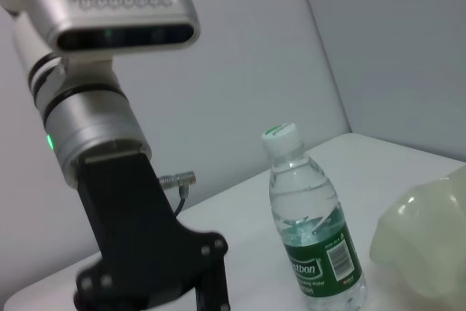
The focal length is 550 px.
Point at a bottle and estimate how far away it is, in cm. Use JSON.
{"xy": [306, 209], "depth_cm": 45.7}
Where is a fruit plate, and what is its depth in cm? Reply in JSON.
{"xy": [424, 236], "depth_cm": 52.4}
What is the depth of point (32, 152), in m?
0.78
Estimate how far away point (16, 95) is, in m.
0.76
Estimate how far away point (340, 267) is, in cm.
47.1
